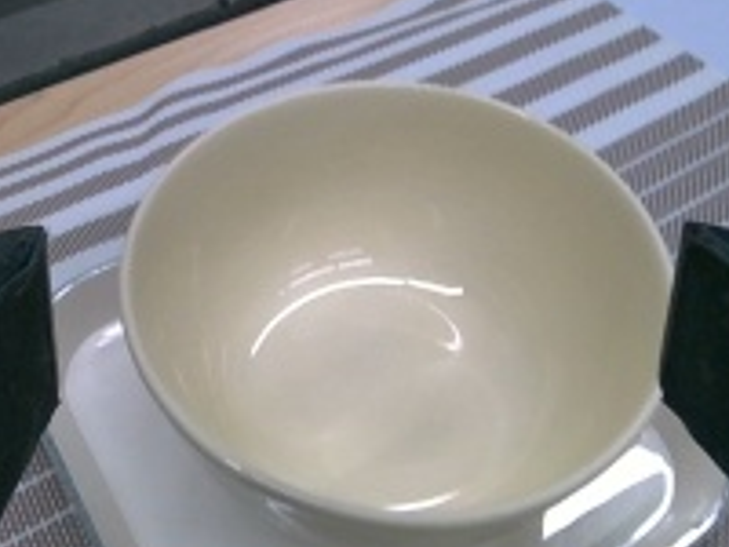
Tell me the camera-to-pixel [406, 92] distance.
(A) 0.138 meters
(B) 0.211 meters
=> (B)
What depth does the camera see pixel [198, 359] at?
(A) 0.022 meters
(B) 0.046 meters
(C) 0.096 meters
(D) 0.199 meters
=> (D)
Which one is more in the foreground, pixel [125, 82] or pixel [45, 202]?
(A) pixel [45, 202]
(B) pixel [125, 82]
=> (A)
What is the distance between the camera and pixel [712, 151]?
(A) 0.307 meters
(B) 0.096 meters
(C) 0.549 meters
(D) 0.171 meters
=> (A)
